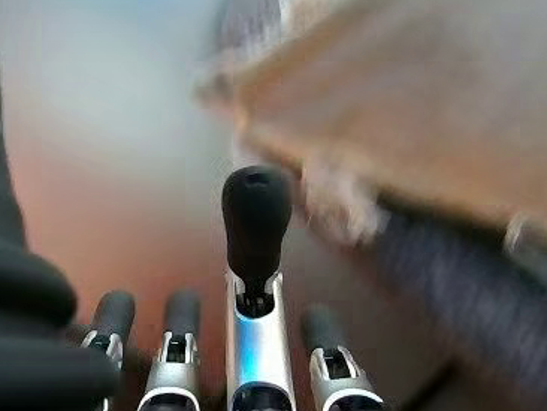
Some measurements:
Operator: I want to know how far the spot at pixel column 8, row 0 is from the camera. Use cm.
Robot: The spot at pixel column 8, row 0 sits about 61.9 centimetres away.
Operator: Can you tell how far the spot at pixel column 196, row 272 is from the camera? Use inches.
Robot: Looks like 32.7 inches.
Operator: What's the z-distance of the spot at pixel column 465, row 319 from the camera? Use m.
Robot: Approximately 0.292 metres.
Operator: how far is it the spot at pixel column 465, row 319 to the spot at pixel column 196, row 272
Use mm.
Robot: Roughly 595 millimetres.
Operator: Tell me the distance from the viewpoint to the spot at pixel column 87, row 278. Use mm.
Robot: That's 790 millimetres.
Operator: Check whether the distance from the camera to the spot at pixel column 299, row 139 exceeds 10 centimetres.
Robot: Yes.
